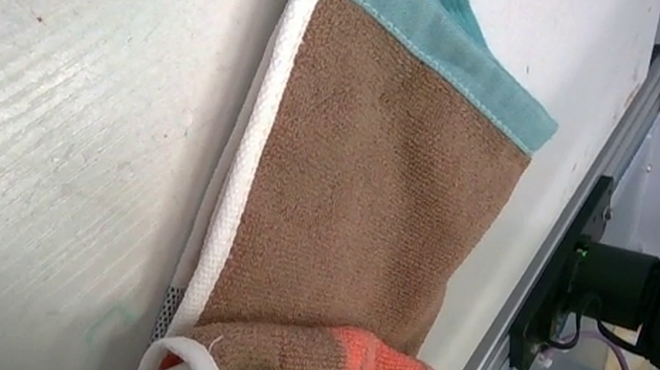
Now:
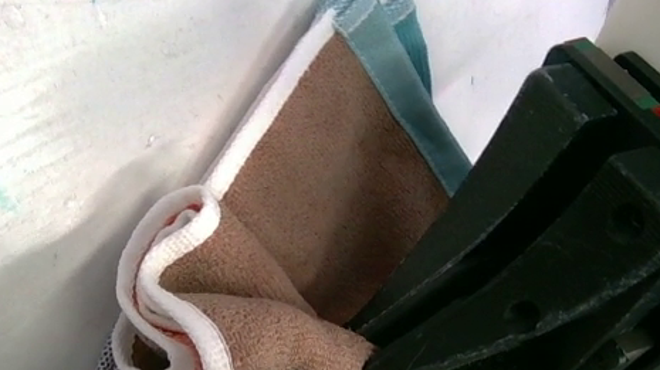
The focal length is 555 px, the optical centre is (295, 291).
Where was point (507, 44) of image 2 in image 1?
[564, 21]
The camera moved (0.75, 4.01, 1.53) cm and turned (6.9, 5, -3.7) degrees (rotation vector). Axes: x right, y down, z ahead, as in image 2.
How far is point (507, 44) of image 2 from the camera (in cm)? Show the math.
In image 1: (564, 21)
Lens distortion: small
Corrected for the turn = (564, 21) rotated by (-6.9, -5, 3.7) degrees = (509, 122)
Disparity in y = 122 - 44 = 78 px
Pixels from centre = 122 - 291 = -169 px
Depth = (focal length · move down - pixels from centre · move ahead) / disparity = (555 · 4.01 - (-169) · 1.53) / 78 = (2225.55 - (-258.57)) / 78 = 2484.12 / 78 = 31.8 cm
